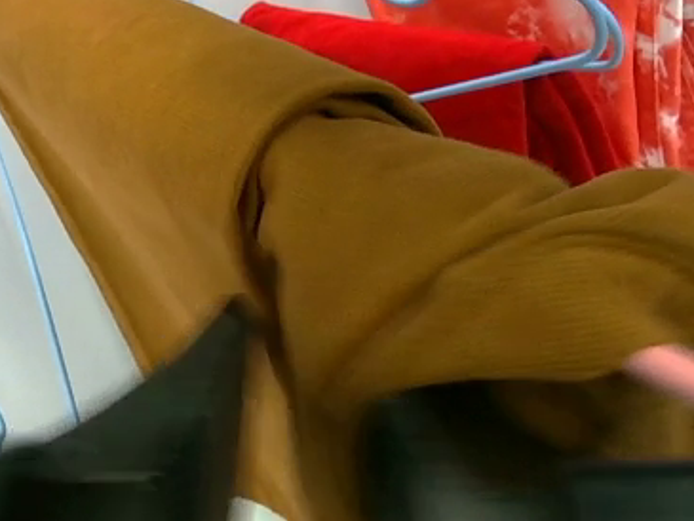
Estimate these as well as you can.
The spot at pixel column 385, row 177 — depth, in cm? Approx. 10.8 cm.
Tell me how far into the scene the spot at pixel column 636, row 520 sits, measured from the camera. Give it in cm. Approx. 3.3 cm.
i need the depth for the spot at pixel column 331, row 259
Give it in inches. Approx. 4.2 in.
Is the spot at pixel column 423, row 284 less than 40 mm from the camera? No.
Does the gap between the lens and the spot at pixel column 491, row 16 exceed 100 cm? No.
